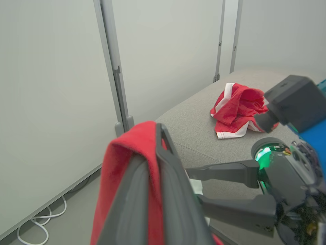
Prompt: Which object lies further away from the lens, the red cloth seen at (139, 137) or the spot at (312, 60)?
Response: spot at (312, 60)

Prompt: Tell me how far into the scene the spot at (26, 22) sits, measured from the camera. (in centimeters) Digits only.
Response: 43.5

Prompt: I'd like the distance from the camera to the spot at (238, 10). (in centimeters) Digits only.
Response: 117.8

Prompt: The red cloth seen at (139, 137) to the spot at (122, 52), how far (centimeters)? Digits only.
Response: 72.1

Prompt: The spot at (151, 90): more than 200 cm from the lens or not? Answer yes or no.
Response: No

